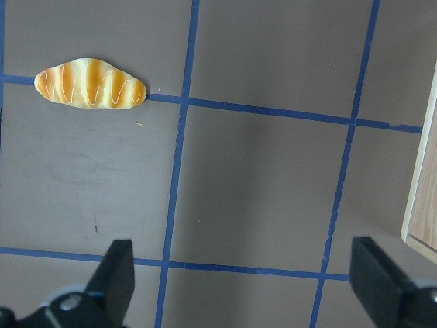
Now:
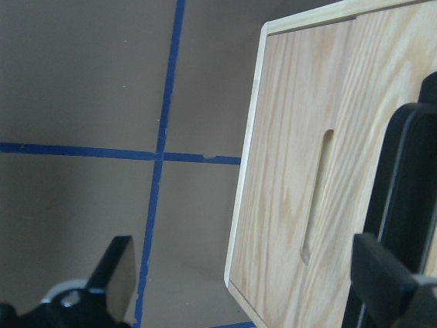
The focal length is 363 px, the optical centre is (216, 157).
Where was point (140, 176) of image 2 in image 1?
[337, 137]
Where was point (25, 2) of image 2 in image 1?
[268, 5]
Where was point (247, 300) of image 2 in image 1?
[431, 247]
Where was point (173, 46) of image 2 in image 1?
[370, 31]
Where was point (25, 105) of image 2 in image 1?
[260, 79]
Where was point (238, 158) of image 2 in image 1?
[419, 127]
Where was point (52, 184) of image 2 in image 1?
[273, 139]
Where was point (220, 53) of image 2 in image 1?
[408, 36]
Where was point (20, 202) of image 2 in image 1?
[250, 151]
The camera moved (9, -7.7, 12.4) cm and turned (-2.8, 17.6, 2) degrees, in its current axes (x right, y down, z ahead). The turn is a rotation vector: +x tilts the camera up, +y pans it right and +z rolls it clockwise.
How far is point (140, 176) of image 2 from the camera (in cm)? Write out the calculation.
Match in image 1: (337, 137)
Lens distortion: small
Without the rotation = (337, 137) rotated by (2.8, -17.6, -2) degrees = (221, 118)
Parallax in x = 221 - 140 = 81 px
Pixels from centre = 221 - 216 = 5 px
Depth = (focal length * move right - pixels from centre * move ahead) / parallax = (363 * 9 - 5 * 12.4) / 81 = (3267 - 62) / 81 = 3205 / 81 = 39.6 cm
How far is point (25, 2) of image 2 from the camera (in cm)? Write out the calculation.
Match in image 1: (268, 5)
Lens distortion: small
Without the rotation = (268, 5) rotated by (2.8, -17.6, -2) degrees = (150, -17)
Parallax in x = 150 - 25 = 125 px
Pixels from centre = 150 - 216 = -66 px
Depth = (focal length * move right - pixels from centre * move ahead) / parallax = (363 * 9 - (-66) * 12.4) / 125 = (3267 - (-818.4)) / 125 = 4085.4 / 125 = 32.7 cm
